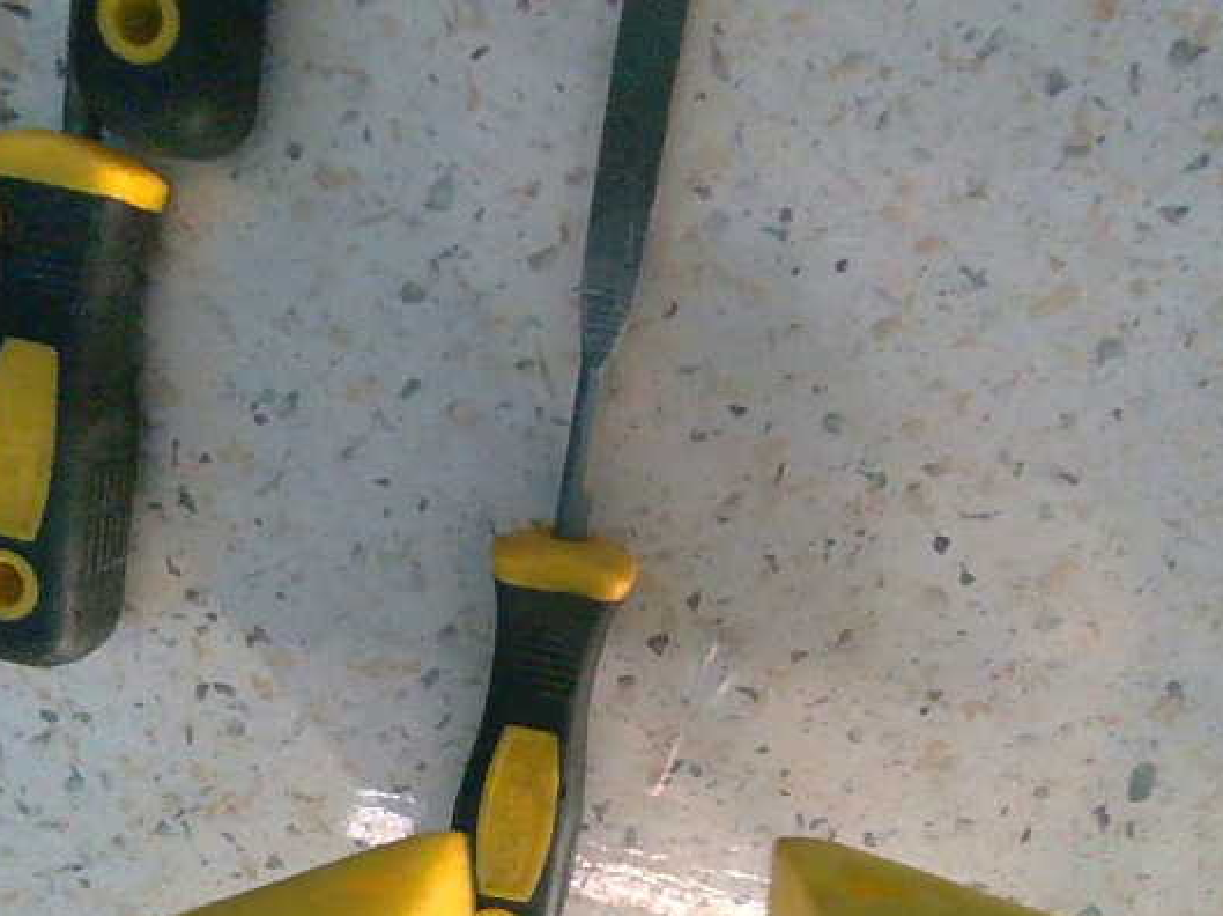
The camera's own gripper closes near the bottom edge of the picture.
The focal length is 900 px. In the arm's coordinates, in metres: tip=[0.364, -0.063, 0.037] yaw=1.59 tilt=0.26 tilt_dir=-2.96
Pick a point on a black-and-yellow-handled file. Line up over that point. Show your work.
Black-and-yellow-handled file: pixel (54, 438)
Going straight down, the gripper lands at: (627, 771)
Error right in the picture ≈ -0.063 m
Error up in the picture ≈ 0.045 m
Picture right, in the arm's axes = (cos(yaw), sin(yaw)) = (cos(1.59), sin(1.59)) = (-0.019, 1.000)
Picture up, in the arm's axes = (-sin(yaw), cos(yaw)) = (-1.000, -0.019)
Move = error right × picture right + error up × picture up = -0.063 × (-0.019, 1.000) + 0.045 × (-1.000, -0.019) = (-0.044, -0.064) m
New position = tip + move = (0.364, -0.063) + (-0.044, -0.064) = (0.320, -0.127) m
Distance to move = √((-0.044)² + (-0.064)²) = 0.078 m
Lined up before moving (within 0.02 m)? 0.078 ≥ 0.02, so no
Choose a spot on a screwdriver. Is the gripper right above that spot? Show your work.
Screwdriver: pixel (562, 579)
Going straight down, the gripper lands at: (627, 771)
Error right in the picture ≈ -0.006 m
Error up in the picture ≈ 0.028 m
Picture right, in the arm's axes = (cos(yaw), sin(yaw)) = (cos(1.59), sin(1.59)) = (-0.019, 1.000)
Picture up, in the arm's axes = (-sin(yaw), cos(yaw)) = (-1.000, -0.019)
Move = error right × picture right + error up × picture up = -0.006 × (-0.019, 1.000) + 0.028 × (-1.000, -0.019) = (-0.028, -0.007) m
New position = tip + move = (0.364, -0.063) + (-0.028, -0.007) = (0.336, -0.070) m
Distance to move = √((-0.028)² + (-0.007)²) = 0.029 m
Lined up (within 0.02 m)? 0.029 ≥ 0.02, so no
